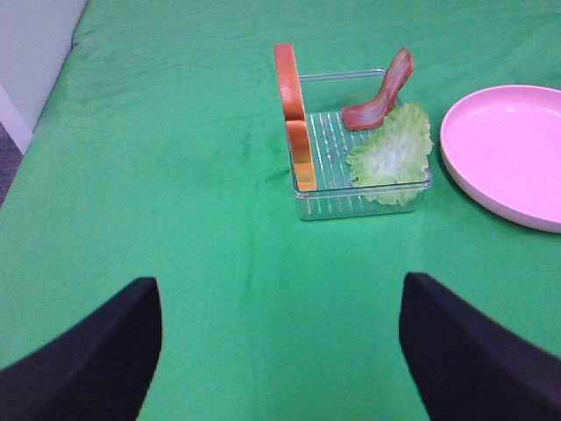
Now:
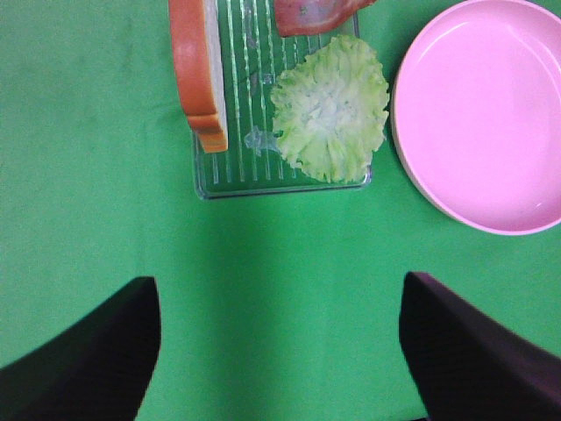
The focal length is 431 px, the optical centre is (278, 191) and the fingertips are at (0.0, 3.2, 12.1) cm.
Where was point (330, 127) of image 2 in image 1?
[394, 169]
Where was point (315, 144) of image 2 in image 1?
[385, 181]
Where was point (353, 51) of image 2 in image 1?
[400, 113]
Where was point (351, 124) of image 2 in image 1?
[408, 155]
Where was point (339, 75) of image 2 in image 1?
[394, 134]
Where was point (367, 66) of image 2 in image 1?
[410, 113]
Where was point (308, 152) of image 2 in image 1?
[380, 187]
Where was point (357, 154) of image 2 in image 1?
[417, 170]
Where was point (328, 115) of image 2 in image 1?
[391, 162]
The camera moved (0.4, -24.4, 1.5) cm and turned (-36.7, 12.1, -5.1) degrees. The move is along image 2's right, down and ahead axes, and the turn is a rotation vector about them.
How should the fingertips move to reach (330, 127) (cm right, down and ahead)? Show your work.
In image 1: (394, 169)
Lens distortion: small
With the camera's turn undone = (394, 169) rotated by (36.7, -12.1, 5.1) degrees = (332, -148)
Disparity in y = -148 - 127 = -275 px
Pixels from centre = -148 - 191 = -339 px
Depth = (focal length · move down - pixels from centre · move ahead) / disparity = (431 · (-24.4) - (-339) · 1.5) / (-275) = (-10516.4 - (-508.5)) / (-275) = -10007.9 / (-275) = 36.4 cm
Right of the camera = (x - centre x) · depth / focal length = (330 - 278) · 36.4 / 431 = 4.4 cm
Down from the camera = (y - centre y) · depth / focal length = (127 - 191) · 36.4 / 431 = -5.4 cm
Offset = (right, down, depth) - fingertips = (4.4, -5.4, 36.4) - (0.0, 3.2, 12.1) = (4.4, -8.6, 24.3) cm
If I closed now, would that point be between the fingertips? no
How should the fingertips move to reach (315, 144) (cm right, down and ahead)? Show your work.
In image 1: (385, 181)
Lens distortion: small
With the camera's turn undone = (385, 181) rotated by (36.7, -12.1, 5.1) degrees = (319, -131)
Disparity in y = -131 - 144 = -275 px
Pixels from centre = -131 - 191 = -322 px
Depth = (focal length · move down - pixels from centre · move ahead) / disparity = (431 · (-24.4) - (-322) · 1.5) / (-275) = (-10516.4 - (-483)) / (-275) = -10033.4 / (-275) = 36.5 cm
Right of the camera = (x - centre x) · depth / focal length = (315 - 278) · 36.5 / 431 = 3.1 cm
Down from the camera = (y - centre y) · depth / focal length = (144 - 191) · 36.5 / 431 = -4.0 cm
Offset = (right, down, depth) - fingertips = (3.1, -4.0, 36.5) - (0.0, 3.2, 12.1) = (3.1, -7.2, 24.4) cm
If I closed now, would that point be between the fingertips? no
